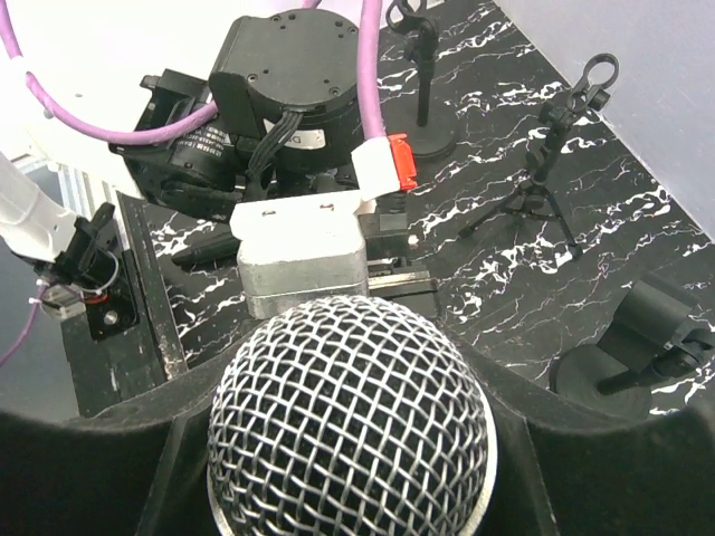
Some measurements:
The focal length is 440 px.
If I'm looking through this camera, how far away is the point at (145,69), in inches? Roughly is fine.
29 inches
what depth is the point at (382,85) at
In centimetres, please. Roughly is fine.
74 centimetres
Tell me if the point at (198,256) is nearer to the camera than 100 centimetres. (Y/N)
Y
